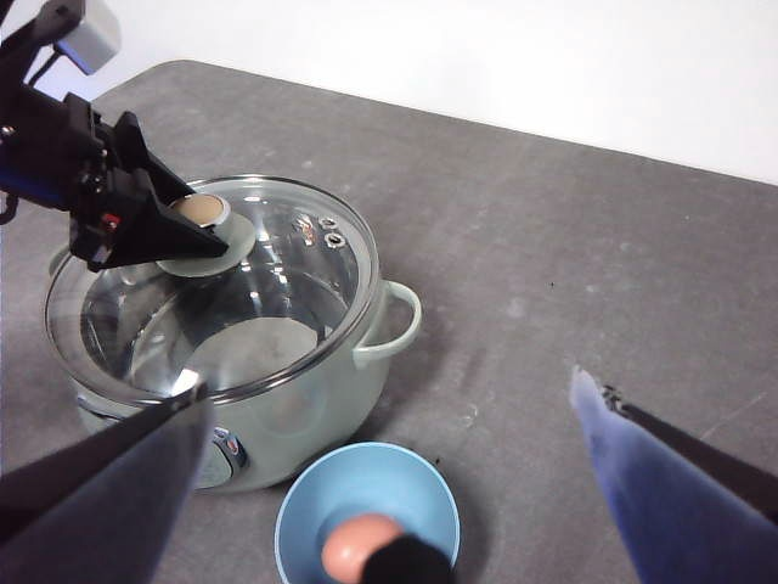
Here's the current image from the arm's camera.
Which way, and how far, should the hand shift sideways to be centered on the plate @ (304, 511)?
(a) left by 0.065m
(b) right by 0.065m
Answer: a
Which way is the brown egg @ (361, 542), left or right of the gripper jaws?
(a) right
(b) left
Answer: b
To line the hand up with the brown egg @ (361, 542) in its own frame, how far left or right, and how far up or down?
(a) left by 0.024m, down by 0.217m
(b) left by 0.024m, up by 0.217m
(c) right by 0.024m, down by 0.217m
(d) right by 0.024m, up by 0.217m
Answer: a
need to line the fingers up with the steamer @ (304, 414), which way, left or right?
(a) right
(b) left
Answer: b
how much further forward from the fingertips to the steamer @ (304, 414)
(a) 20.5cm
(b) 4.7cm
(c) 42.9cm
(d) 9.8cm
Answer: a
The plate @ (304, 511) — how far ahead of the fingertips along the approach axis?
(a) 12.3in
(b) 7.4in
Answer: b
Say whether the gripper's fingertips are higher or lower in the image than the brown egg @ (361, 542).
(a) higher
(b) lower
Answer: a
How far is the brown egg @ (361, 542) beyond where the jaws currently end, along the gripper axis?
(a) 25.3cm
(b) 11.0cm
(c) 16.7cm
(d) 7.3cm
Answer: c
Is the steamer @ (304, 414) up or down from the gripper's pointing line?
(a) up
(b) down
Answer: b
